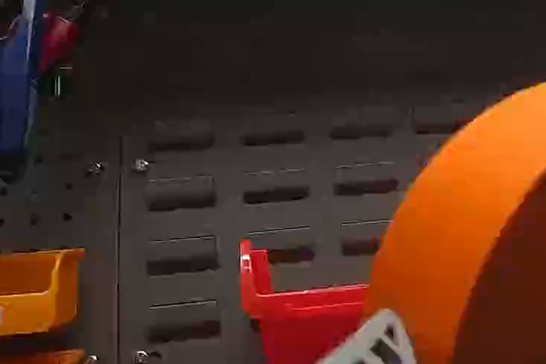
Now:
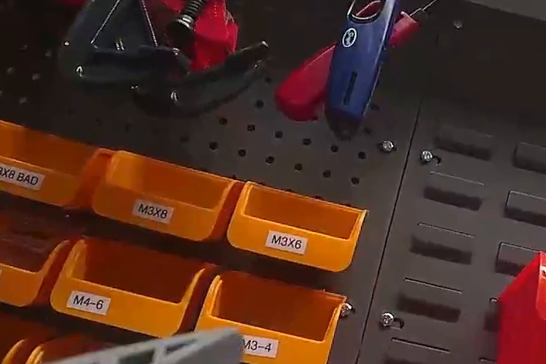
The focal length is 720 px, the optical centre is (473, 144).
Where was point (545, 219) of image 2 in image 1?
[292, 192]
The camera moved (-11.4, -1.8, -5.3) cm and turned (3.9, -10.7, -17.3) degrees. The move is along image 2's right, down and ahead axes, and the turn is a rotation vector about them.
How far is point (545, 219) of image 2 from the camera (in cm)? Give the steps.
In image 1: (292, 192)
Lens distortion: small
Corrected for the turn = (292, 192) rotated by (-3.9, 10.7, 17.3) degrees = (415, 204)
Disparity in x = 415 - 545 = -130 px
Pixels from centre = 415 - 473 = -58 px
Depth = (focal length × move right - pixels from centre × move ahead) / disparity = (720 × (-11.4) - (-58) × (-5.3)) / (-130) = (-8208 - 307.4) / (-130) = -8515.4 / (-130) = 65.5 cm
